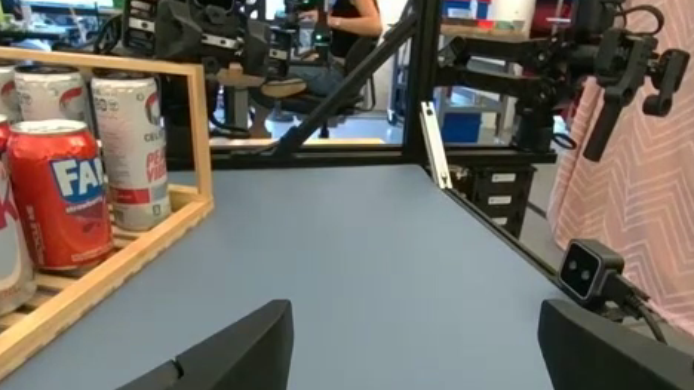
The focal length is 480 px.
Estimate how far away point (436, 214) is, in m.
0.605
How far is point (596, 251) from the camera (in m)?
0.421
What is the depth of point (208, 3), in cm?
55.3
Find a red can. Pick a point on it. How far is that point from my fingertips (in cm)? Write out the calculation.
Where the fingertips would meet: at (416, 321), depth ≈ 11.0 cm
Red can: at (57, 166), depth ≈ 36.9 cm
Ahead = object depth - fingertip depth = 36.9 - 11.0 = 25.9 cm
Right of the fingertips ≈ -25.5 cm
Down from the fingertips ≈ -7.4 cm
Total distance = √(ahead² + right² + down²) = √(25.9² + (-25.5)² + (-7.4)²) = 37.1 cm
